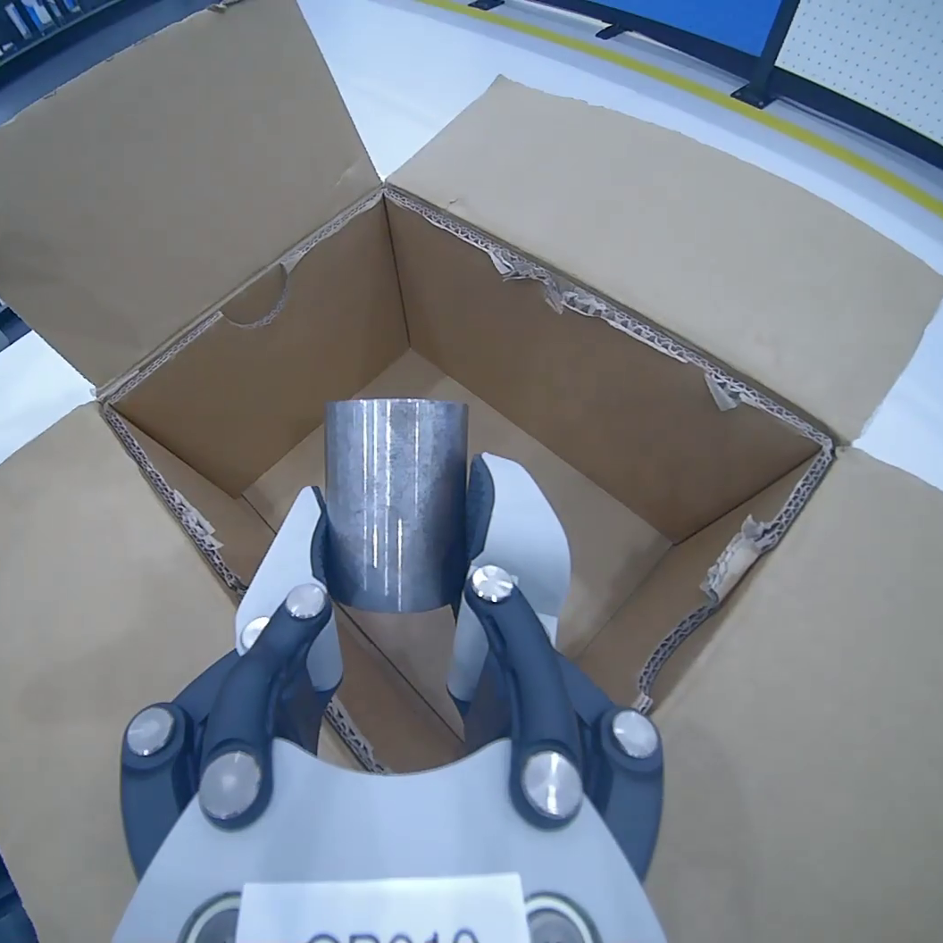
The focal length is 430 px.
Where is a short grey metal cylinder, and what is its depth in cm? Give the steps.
Position in the image: (394, 456)
Opposite edges: (396, 399), (396, 612)
Size in pixels = 612 - 399 = 213 px
Actual size: about 5.0 cm
Depth = focal length * actual size / size in pixels = 430 * 5.0 / 213 = 10.1 cm
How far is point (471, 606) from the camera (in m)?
0.086
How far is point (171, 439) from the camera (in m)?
0.300
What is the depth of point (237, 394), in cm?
32.0
